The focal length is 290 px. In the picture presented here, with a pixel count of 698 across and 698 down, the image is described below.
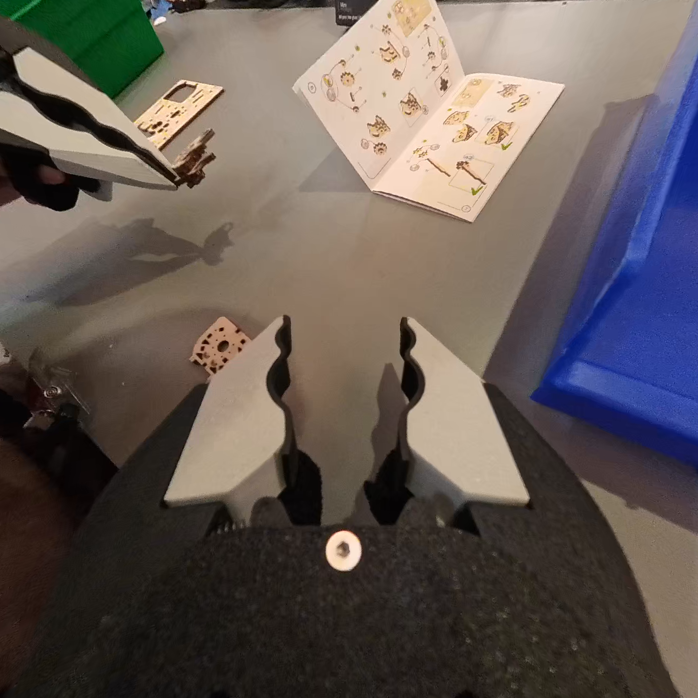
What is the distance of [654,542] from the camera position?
0.127 meters

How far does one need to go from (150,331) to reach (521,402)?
27.3 centimetres

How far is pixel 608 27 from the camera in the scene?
26.8 centimetres

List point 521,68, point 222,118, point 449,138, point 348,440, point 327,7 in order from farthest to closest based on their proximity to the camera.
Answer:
1. point 327,7
2. point 222,118
3. point 521,68
4. point 449,138
5. point 348,440

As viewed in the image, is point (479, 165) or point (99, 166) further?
point (479, 165)

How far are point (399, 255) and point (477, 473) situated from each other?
0.594 ft

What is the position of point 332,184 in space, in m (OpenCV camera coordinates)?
(-0.015, -0.148, 0.264)

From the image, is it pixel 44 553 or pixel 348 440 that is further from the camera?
pixel 44 553

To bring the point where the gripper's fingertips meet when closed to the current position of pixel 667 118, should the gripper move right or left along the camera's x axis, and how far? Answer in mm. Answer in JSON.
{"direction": "right", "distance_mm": 114}

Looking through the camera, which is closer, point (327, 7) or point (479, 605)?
point (479, 605)

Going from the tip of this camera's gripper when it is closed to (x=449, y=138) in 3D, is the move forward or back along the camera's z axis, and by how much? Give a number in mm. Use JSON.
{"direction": "forward", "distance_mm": 98}

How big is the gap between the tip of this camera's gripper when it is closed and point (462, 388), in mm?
77

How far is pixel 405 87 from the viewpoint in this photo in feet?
0.822

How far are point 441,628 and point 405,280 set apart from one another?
0.626 feet

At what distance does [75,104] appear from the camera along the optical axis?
0.611ft

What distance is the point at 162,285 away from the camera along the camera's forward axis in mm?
258

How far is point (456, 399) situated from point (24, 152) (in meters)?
0.272

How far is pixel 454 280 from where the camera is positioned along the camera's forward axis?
0.199m

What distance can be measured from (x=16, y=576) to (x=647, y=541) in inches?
13.98

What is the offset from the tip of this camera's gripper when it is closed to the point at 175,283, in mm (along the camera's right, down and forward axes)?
(-150, -42, 104)

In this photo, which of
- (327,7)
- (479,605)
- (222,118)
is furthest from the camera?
(327,7)

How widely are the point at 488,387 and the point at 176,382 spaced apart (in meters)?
0.210

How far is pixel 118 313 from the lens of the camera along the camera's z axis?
10.08 inches

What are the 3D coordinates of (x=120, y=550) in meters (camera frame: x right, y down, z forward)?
(-0.041, 0.037, 0.053)

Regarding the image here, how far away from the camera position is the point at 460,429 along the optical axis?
3.01 inches

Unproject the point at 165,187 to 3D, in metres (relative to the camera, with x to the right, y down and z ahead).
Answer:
(-0.131, -0.115, 0.209)

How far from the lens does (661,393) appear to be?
0.106 metres
